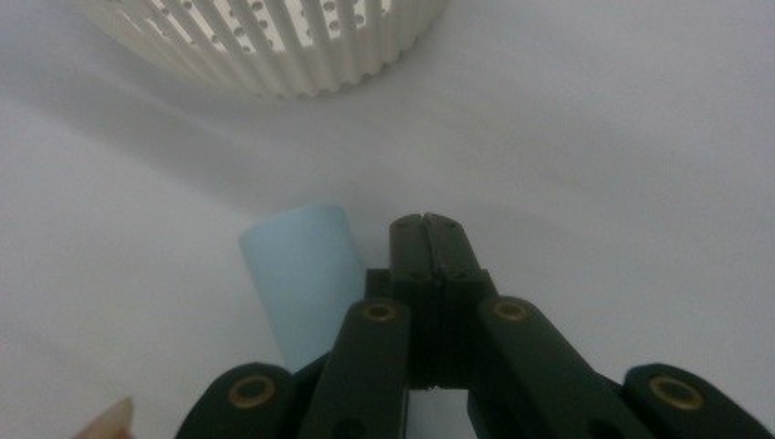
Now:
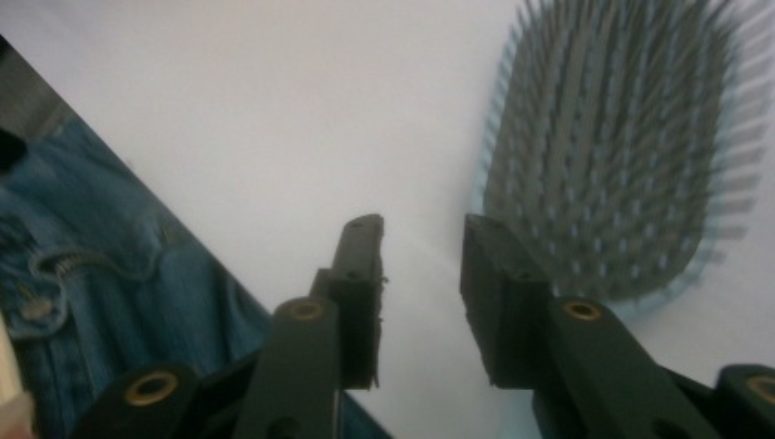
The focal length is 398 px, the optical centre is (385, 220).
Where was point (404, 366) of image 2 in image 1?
out of view
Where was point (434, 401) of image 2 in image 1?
out of view
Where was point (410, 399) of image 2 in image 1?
out of view
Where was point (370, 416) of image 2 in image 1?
out of view
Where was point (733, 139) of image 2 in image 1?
out of view
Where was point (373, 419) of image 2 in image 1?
out of view
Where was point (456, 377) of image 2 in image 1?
out of view
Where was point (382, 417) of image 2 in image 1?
out of view
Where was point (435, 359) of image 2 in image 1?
out of view
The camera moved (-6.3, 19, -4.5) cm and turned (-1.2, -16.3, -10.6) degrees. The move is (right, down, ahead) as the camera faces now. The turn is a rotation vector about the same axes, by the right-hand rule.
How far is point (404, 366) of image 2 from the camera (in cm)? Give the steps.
In image 1: out of view, so can't triangulate
Depth by eye ~ 14.5 cm
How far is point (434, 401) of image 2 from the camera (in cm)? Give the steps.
In image 1: out of view, so can't triangulate
Depth by eye ~ 14.0 cm
